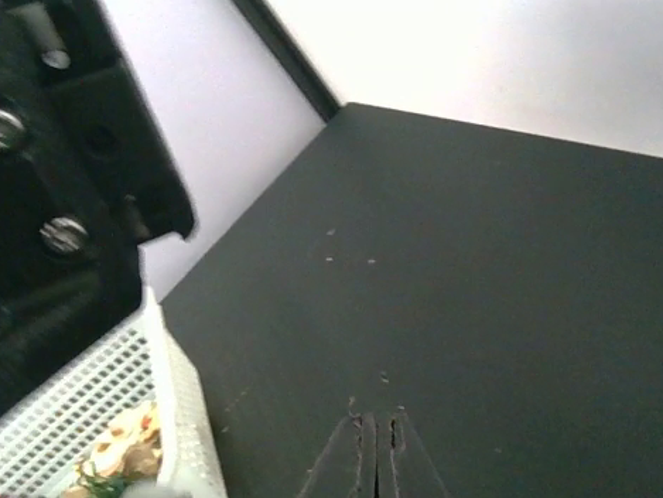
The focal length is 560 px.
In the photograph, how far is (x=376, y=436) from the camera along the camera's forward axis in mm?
81

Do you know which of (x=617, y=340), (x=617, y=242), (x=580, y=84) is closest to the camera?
(x=617, y=340)

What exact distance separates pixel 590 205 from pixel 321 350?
0.26 meters

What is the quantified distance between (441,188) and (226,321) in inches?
10.78

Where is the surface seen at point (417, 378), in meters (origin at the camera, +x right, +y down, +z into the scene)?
(0.066, 0.098, 0.416)

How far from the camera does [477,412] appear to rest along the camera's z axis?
1.212 ft

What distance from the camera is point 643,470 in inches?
11.34

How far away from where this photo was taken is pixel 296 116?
0.82 m

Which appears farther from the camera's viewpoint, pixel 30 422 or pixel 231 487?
pixel 30 422

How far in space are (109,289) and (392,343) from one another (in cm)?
35.9

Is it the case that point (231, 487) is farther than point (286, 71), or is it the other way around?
point (286, 71)

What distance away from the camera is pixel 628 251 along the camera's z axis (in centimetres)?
37.3

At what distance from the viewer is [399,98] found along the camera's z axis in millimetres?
657

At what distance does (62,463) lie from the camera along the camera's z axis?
0.59m

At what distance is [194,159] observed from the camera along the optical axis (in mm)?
765

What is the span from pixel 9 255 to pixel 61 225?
0.034 feet

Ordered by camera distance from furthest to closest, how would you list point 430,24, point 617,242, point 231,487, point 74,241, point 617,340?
1. point 430,24
2. point 231,487
3. point 617,242
4. point 617,340
5. point 74,241

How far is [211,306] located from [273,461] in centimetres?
24.9

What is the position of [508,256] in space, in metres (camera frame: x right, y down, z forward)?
(0.141, 0.006, 0.435)

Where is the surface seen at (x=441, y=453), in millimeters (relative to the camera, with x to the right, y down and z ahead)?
(74, 137, 366)

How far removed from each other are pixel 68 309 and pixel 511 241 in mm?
391

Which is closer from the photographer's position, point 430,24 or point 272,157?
point 430,24

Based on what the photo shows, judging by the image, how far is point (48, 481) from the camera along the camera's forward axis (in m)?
0.59
